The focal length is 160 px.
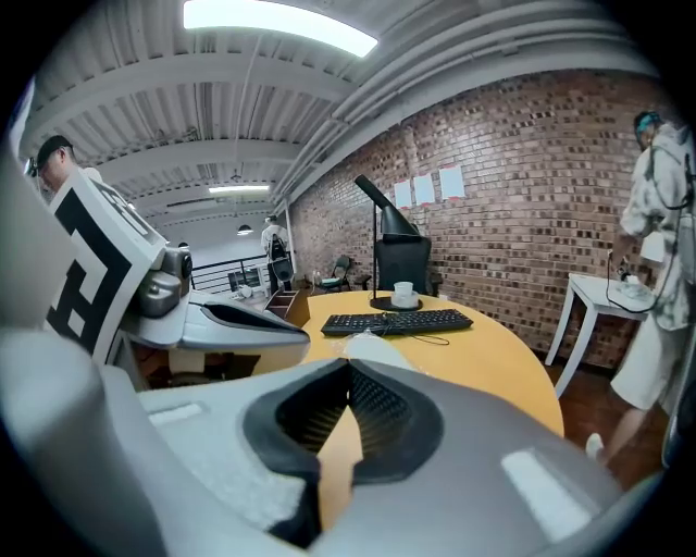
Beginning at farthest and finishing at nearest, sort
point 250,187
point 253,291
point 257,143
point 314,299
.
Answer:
point 253,291, point 250,187, point 257,143, point 314,299

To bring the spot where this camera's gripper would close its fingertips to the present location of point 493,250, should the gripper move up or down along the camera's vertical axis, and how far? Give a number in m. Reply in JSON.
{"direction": "up", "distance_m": 0.274}

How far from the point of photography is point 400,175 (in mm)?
1663

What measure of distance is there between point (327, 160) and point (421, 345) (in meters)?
3.316

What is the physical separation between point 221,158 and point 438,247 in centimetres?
333.6

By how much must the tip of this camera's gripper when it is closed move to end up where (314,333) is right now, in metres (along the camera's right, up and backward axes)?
(-0.105, -0.129, -0.397)

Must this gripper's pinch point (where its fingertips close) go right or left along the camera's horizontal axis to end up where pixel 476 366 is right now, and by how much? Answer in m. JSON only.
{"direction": "right", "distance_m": 0.279}

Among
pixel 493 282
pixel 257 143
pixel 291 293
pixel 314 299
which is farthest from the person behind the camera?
pixel 257 143

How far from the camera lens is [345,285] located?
2748mm

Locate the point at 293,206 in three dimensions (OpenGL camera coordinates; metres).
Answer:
(-1.667, 2.079, -4.448)

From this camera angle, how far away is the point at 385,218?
57.1cm

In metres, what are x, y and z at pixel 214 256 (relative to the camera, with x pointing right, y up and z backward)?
(-4.013, 0.615, -4.036)

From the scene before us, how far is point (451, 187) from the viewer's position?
50.05 inches

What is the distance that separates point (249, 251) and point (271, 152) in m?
3.214

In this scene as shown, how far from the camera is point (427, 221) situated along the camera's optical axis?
1.552m

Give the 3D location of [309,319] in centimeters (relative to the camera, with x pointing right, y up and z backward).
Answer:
(-15.5, -16.3, -60.6)

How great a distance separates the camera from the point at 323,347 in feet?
1.387

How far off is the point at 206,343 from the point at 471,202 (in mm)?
1731

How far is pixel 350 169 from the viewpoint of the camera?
227.2cm

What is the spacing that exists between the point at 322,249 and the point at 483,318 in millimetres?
3274

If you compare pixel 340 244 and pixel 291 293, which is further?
pixel 340 244

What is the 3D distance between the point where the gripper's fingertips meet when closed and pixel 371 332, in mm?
346

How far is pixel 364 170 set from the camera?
2.056 m

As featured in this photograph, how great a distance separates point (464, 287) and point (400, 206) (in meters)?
1.127

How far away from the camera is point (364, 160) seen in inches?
79.32

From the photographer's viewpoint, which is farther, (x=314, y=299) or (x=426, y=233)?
(x=426, y=233)
